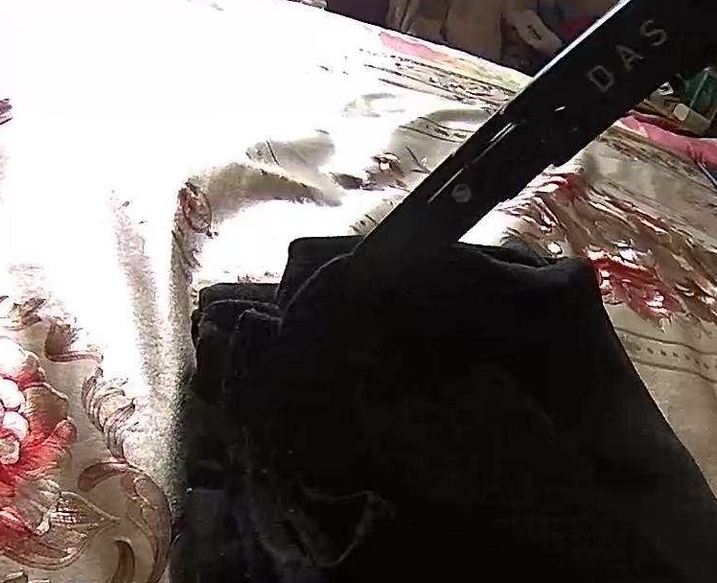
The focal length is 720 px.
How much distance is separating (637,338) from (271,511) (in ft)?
1.114

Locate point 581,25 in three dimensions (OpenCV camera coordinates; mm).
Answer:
(674, -884, 2117)

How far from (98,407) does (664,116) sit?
1.765 metres

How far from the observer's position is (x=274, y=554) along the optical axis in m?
0.156

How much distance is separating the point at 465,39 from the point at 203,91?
1747 mm

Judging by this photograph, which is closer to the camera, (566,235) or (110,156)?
(110,156)

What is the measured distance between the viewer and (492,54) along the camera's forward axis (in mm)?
2147

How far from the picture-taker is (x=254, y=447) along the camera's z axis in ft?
0.591

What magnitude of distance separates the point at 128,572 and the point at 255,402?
2.63 inches

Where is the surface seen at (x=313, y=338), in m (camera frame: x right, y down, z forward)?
(-0.012, 0.012, 0.186)

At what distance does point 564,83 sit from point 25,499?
18.7 centimetres

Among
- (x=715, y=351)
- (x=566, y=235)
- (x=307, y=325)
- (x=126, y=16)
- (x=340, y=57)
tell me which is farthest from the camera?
(x=340, y=57)

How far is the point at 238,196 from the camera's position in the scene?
398 millimetres

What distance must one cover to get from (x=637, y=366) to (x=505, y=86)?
0.784 meters

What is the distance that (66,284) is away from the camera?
281 millimetres

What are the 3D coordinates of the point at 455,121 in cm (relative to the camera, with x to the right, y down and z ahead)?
(9.9, -18.5, 75.3)

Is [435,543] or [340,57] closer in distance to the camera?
[435,543]

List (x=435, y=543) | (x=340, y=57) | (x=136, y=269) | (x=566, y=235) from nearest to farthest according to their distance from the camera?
1. (x=435, y=543)
2. (x=136, y=269)
3. (x=566, y=235)
4. (x=340, y=57)

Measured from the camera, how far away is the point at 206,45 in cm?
72.4

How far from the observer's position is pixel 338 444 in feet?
0.562

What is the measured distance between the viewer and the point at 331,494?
6.44 inches

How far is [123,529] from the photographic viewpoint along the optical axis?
20.4 centimetres

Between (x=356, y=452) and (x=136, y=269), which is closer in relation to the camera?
(x=356, y=452)
